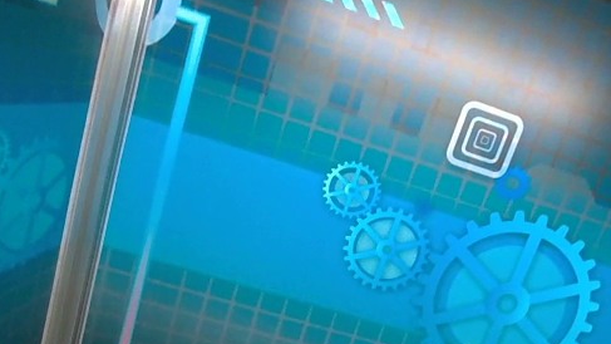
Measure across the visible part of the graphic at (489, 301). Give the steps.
Real span ≈ 27.6 cm
Edges: (421, 312), (599, 285)
Span in the image = √((599 − 421)² + (312 − 285)²) = 180 px
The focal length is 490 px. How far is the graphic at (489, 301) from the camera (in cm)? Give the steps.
Distance = focal length × real span / span in the image = 490 × 27.6 / 180 = 75.1 cm
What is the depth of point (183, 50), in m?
0.624
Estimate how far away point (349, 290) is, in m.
0.721
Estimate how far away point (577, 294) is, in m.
0.744
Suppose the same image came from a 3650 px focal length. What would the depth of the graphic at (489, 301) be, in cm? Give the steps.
Distance = focal length × real span / span in the image = 3650 × 27.6 / 180 = 559.7 cm
